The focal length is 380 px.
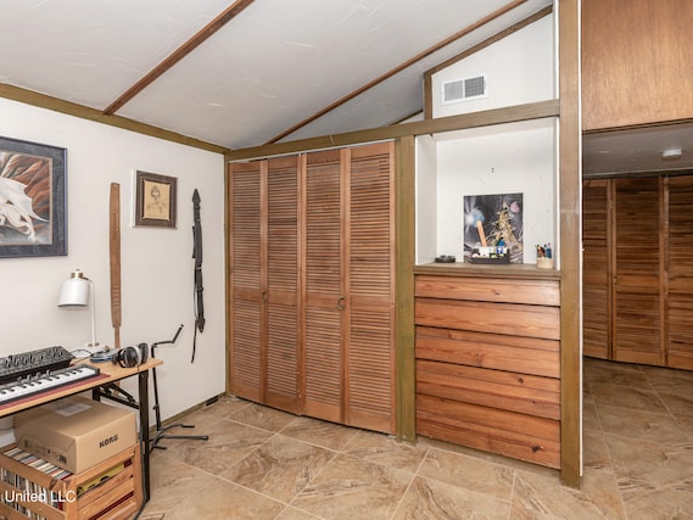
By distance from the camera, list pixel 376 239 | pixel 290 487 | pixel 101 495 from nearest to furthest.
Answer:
pixel 101 495 → pixel 290 487 → pixel 376 239

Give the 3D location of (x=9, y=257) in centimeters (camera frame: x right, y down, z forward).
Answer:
(-183, -1, 214)

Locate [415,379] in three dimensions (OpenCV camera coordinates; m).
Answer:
(0.48, 0.83, 2.62)

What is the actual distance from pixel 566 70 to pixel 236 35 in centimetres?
187

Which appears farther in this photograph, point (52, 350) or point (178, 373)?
point (178, 373)

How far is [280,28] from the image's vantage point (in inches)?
85.4

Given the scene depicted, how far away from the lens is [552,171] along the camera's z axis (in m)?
2.55

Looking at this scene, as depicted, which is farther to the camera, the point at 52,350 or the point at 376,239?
the point at 376,239

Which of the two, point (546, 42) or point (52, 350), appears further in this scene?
point (546, 42)

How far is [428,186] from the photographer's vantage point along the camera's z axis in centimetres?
282

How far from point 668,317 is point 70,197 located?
18.7ft

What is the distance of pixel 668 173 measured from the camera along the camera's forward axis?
13.4 feet

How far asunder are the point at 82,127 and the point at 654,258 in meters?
5.50

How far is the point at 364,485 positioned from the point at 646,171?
431 centimetres

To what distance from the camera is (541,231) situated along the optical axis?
262 cm

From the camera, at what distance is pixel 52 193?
230cm

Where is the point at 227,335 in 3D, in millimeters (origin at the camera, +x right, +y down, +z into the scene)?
(-1069, 681, 3469)

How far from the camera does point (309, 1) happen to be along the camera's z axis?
2030mm

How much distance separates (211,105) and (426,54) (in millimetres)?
1602

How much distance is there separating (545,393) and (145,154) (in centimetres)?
311

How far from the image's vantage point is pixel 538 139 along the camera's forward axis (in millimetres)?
2597

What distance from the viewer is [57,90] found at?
2.27 m

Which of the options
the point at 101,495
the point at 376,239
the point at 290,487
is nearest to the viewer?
the point at 101,495
